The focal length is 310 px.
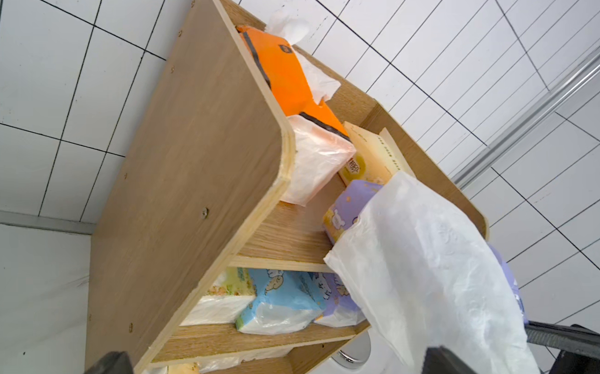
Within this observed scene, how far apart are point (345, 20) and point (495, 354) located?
0.410 meters

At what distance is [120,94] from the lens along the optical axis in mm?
383

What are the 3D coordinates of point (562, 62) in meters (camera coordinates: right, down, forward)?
(0.540, -0.244, 0.704)

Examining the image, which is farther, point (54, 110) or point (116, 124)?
point (116, 124)

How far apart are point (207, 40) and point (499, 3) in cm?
51.2

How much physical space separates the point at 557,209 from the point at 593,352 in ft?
2.041

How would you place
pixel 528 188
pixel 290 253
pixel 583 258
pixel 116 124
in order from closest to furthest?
1. pixel 290 253
2. pixel 116 124
3. pixel 583 258
4. pixel 528 188

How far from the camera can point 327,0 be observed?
0.415 m

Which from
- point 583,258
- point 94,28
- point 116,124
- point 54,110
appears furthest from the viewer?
point 583,258

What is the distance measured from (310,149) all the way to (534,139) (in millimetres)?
761

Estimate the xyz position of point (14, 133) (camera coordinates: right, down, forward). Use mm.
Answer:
(-365, -64, 359)

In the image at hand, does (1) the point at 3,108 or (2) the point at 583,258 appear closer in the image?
(1) the point at 3,108

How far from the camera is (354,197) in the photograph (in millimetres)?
264

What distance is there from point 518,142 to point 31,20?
37.09 inches

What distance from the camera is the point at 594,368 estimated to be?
0.220 meters

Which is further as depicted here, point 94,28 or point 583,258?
point 583,258

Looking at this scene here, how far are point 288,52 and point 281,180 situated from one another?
0.142 metres

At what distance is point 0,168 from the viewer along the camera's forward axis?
1.237 feet

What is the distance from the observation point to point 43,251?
40.4cm

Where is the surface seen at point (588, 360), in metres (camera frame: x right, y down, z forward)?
(0.188, 0.108, 0.224)

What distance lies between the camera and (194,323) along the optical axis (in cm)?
30.1

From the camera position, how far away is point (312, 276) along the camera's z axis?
0.398 meters

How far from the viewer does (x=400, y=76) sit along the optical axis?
55.8cm
